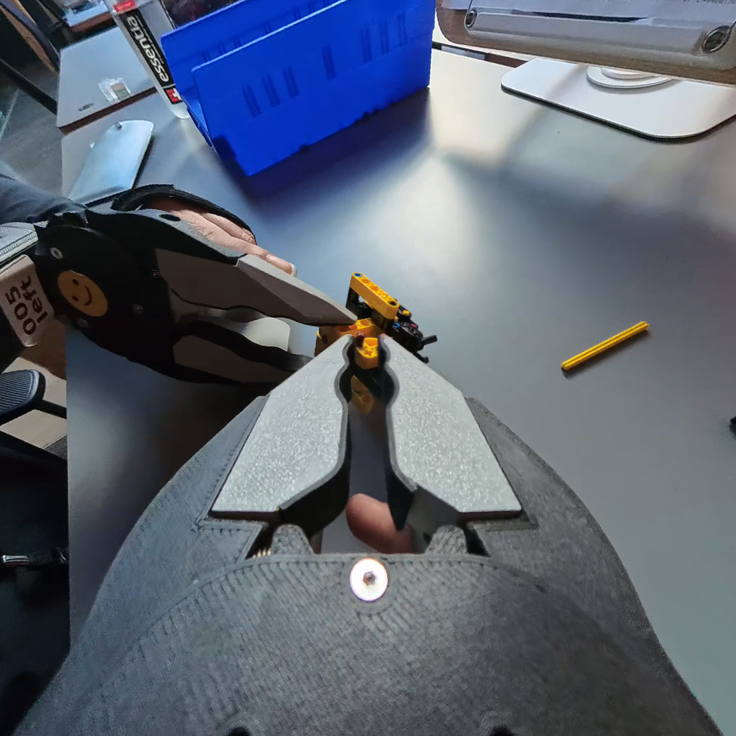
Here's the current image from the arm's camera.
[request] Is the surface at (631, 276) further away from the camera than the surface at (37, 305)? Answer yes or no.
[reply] Yes.
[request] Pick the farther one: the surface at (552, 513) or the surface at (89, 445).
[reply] The surface at (89, 445).
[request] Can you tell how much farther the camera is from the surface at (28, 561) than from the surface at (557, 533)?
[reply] 6.7 inches.
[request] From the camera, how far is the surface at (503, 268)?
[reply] 8.9 inches.
